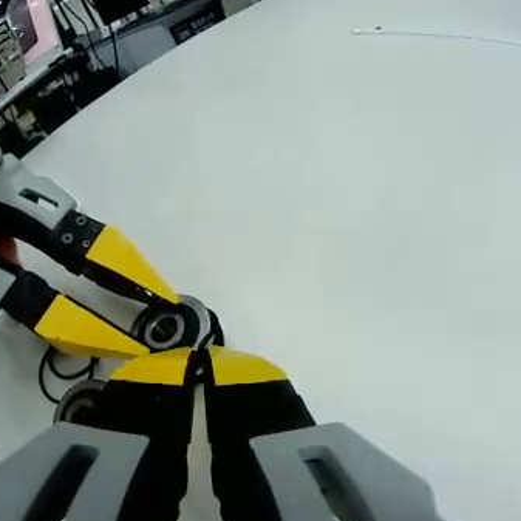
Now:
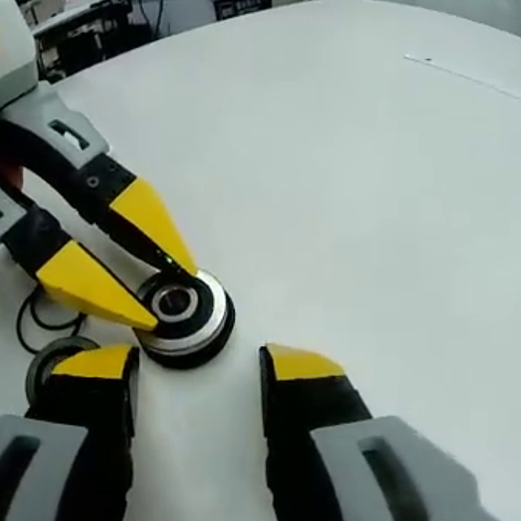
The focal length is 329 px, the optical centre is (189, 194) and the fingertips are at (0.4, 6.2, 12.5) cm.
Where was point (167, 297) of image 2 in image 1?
[158, 327]
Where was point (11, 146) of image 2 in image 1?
out of view
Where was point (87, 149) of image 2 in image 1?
[57, 209]
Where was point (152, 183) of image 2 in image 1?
[119, 227]
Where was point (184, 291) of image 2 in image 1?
[172, 318]
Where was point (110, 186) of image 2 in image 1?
[83, 238]
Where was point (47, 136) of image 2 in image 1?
[20, 205]
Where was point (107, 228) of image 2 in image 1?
[92, 276]
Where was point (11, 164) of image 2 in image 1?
out of view
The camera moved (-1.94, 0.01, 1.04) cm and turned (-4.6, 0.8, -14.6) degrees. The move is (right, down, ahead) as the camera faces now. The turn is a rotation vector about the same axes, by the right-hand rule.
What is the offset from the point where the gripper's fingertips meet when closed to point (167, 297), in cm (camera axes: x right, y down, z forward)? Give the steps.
Match in image 1: (158, 327)
Lens distortion: too large to triangulate
Estimated depth ≈ 13.1 cm
Right of the camera = (x - centre x) × depth / focal length = (167 - 189) × 13.1 / 329 = -0.9 cm
Down from the camera = (y - centre y) × depth / focal length = (297 - 194) × 13.1 / 329 = 4.1 cm
From the fingertips = (right, down, depth) - fingertips = (-0.9, 4.1, 13.1) - (0.4, 6.2, 12.5) = (-1.3, -2.1, 0.6) cm
If I closed now, would that point be between the fingertips? no
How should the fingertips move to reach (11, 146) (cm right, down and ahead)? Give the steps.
Match in image 1: out of view, so can't triangulate
Estimated depth ≈ 14.3 cm
Right of the camera ≈ -8.7 cm
Down from the camera ≈ -2.4 cm
From the fingertips = (right, down, depth) - fingertips = (-8.7, -2.4, 14.3) - (0.4, 6.2, 12.5) = (-9.1, -8.6, 1.8) cm
If I closed now, would that point be between the fingertips? no
